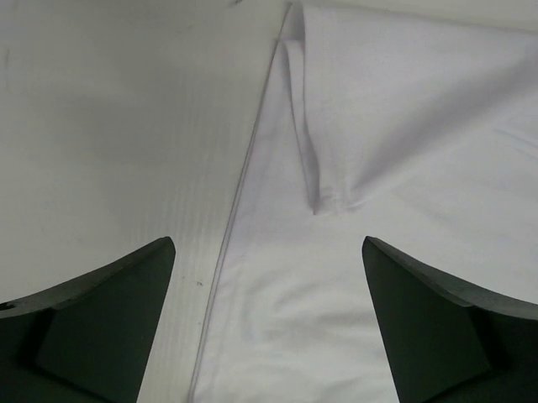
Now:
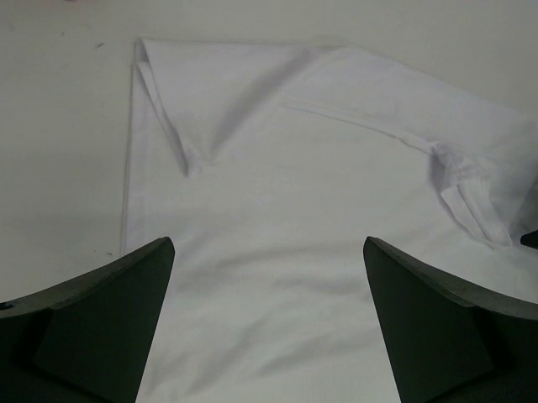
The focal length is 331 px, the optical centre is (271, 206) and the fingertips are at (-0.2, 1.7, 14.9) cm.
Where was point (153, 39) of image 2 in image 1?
[316, 4]
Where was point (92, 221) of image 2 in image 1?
[186, 246]
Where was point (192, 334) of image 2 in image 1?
[269, 382]
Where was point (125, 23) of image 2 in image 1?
out of view
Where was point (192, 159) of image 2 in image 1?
[327, 200]
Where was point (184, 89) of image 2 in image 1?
[341, 90]
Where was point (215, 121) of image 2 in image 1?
[371, 145]
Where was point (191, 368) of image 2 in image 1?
out of view
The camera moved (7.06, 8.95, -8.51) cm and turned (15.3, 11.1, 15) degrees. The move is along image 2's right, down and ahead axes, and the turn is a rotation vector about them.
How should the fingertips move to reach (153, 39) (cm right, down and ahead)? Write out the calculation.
In image 1: (316, 4)
Lens distortion: small
Corrected for the turn = (316, 4) rotated by (-15.3, -11.1, -15) degrees = (213, 113)
Parallax in y = 113 - 39 = 74 px
Pixels from centre = 113 - 206 = -93 px
Depth = (focal length * move down - pixels from centre * move ahead) / parallax = (331 * 8.95 - (-93) * (-8.51)) / 74 = (2962.45 - 791.43) / 74 = 2171.02 / 74 = 29.3 cm
Right of the camera ≈ -10.6 cm
Down from the camera ≈ -15.0 cm
From the fingertips = (right, down, depth) - fingertips = (-10.6, -15.0, 29.3) - (-0.2, 1.7, 14.9) = (-10.4, -16.7, 14.4) cm
Between the fingers? no
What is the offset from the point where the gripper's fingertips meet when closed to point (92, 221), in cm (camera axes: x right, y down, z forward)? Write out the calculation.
In image 1: (186, 246)
Lens distortion: small
Corrected for the turn = (186, 246) rotated by (-15.3, -11.1, -15) degrees = (131, 381)
Parallax in y = 381 - 221 = 160 px
Pixels from centre = 381 - 206 = 175 px
Depth = (focal length * move down - pixels from centre * move ahead) / parallax = (331 * 8.95 - 175 * (-8.51)) / 160 = (2962.45 - (-1489.25)) / 160 = 4451.7 / 160 = 27.8 cm
Right of the camera ≈ -15.2 cm
Down from the camera ≈ 1.2 cm
From the fingertips = (right, down, depth) - fingertips = (-15.2, 1.2, 27.8) - (-0.2, 1.7, 14.9) = (-15.0, -0.5, 12.9) cm
Between the fingers? no
